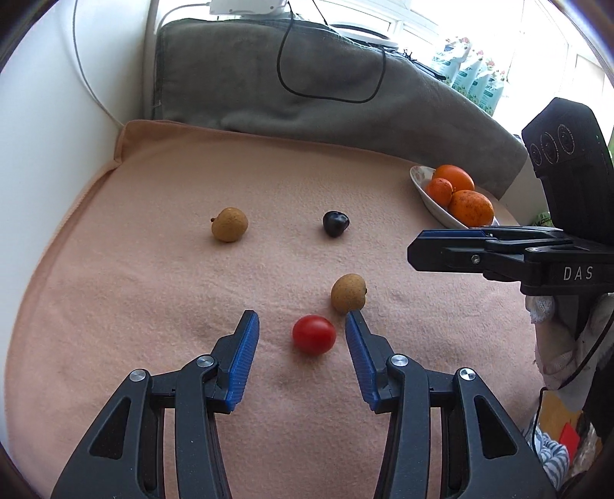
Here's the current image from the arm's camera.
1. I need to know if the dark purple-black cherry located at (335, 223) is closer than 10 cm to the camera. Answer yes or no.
no
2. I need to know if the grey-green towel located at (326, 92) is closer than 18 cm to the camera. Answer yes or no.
no
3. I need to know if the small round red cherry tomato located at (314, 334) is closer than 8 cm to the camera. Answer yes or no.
no
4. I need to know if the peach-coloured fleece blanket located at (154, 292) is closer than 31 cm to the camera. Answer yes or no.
yes
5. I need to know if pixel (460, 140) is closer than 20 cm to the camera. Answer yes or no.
no
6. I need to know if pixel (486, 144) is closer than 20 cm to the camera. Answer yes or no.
no
